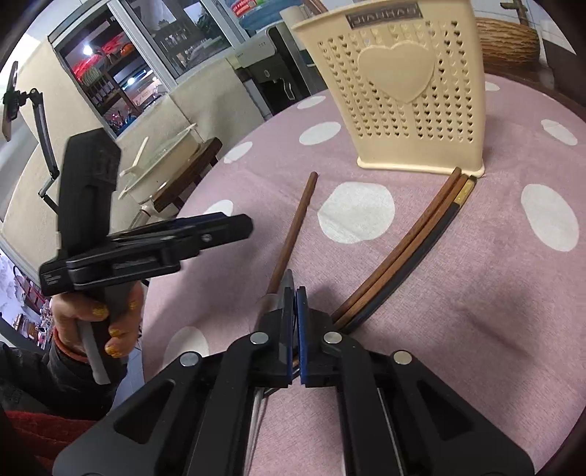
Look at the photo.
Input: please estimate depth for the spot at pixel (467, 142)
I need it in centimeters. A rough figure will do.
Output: 13 cm
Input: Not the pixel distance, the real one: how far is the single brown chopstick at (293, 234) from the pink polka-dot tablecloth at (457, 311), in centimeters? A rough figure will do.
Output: 14 cm
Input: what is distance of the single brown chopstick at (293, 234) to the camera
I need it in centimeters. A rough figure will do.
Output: 20 cm
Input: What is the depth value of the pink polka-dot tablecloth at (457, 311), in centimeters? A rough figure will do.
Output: 10 cm
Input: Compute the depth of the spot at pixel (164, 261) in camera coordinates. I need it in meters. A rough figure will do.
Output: 0.11 m
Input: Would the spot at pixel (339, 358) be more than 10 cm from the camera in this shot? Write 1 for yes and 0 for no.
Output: 0
